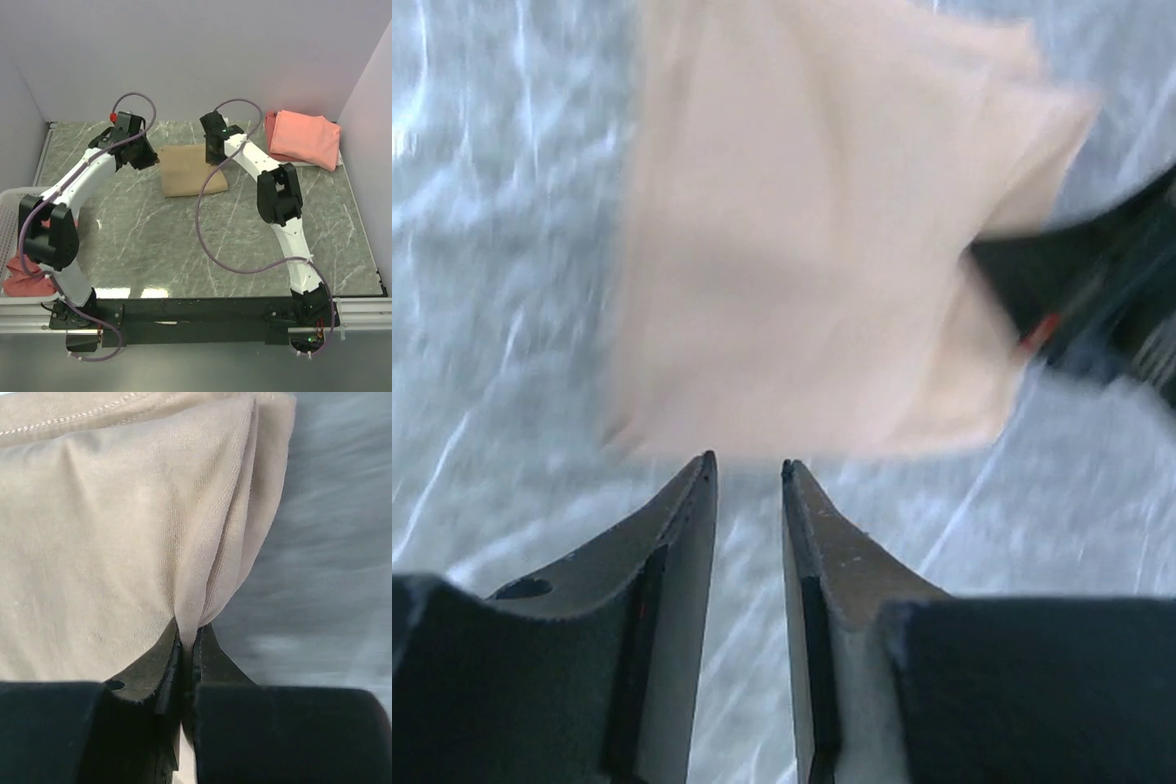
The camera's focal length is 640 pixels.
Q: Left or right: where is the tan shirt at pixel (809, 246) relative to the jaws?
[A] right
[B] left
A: A
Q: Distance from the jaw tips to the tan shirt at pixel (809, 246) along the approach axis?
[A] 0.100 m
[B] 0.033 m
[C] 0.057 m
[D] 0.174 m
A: D
